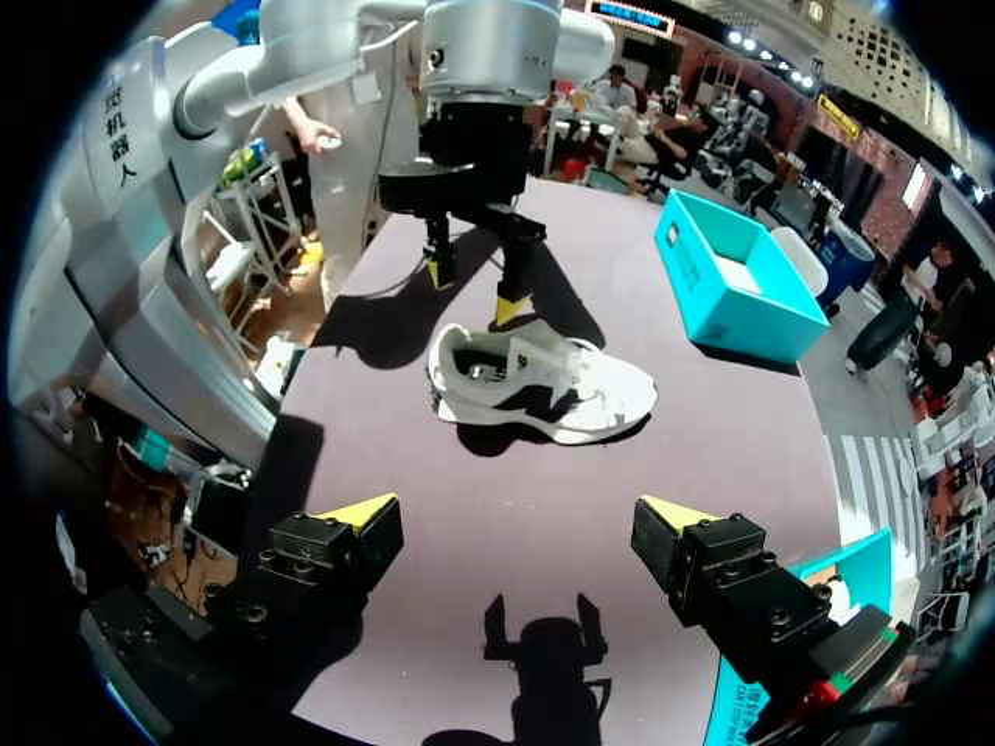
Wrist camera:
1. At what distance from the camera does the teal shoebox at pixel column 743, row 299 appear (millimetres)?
Roughly 427 mm.
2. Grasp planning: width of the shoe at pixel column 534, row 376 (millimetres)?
Roughly 117 mm.
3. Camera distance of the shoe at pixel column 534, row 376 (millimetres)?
Roughly 358 mm.
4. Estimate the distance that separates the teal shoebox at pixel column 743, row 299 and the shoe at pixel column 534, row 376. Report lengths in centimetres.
Roughly 37.5 cm.
